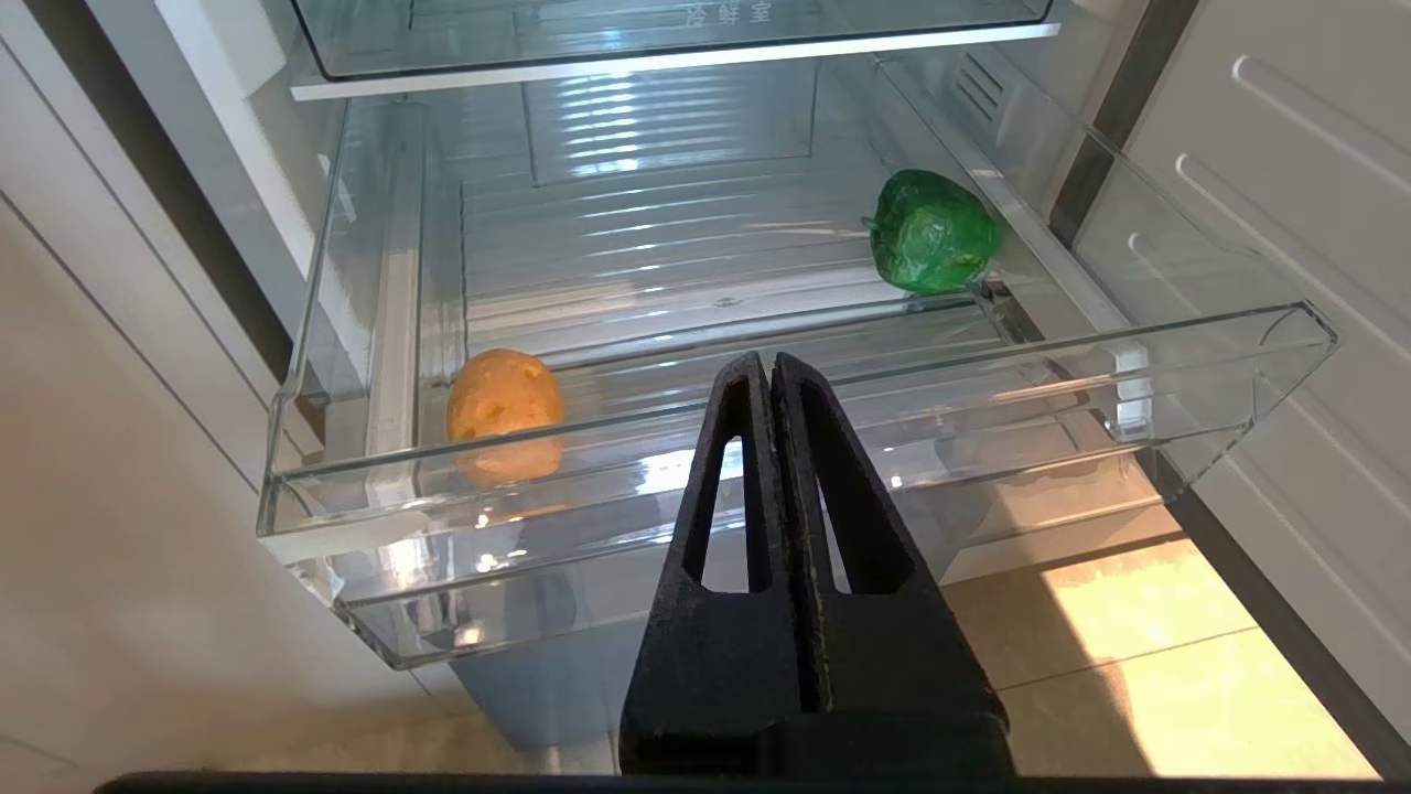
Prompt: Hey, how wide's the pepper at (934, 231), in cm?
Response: 8.7 cm.

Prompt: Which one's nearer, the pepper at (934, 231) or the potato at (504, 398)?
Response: The potato.

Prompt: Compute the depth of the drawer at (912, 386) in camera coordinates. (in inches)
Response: 11.6 in.

